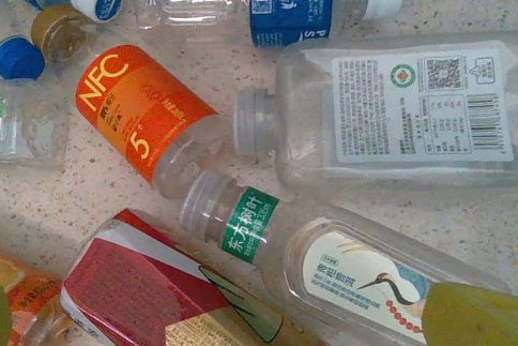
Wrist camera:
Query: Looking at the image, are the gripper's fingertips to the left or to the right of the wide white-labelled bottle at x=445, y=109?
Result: left
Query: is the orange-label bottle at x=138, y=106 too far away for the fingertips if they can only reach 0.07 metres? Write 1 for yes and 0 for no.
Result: 1
